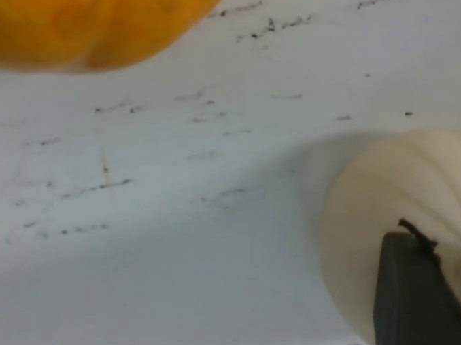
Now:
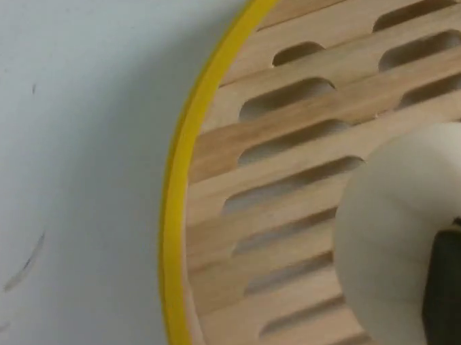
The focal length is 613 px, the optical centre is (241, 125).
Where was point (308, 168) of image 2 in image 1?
out of view
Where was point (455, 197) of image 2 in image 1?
moved
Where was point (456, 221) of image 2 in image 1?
on the gripper
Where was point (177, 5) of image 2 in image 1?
out of view
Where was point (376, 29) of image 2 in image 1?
out of view
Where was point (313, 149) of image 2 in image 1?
out of view
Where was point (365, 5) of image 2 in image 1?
out of view
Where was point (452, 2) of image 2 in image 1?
out of view
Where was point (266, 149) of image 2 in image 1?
out of view
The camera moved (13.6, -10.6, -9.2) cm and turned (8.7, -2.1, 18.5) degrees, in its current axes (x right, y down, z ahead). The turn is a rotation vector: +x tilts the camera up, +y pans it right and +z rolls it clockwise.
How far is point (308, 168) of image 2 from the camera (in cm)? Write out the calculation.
In image 1: out of view, so can't triangulate
Estimated depth ≈ 21.0 cm
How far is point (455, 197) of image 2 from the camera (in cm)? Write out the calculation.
In image 1: it moved, so can't triangulate
Estimated depth ≈ 11.3 cm
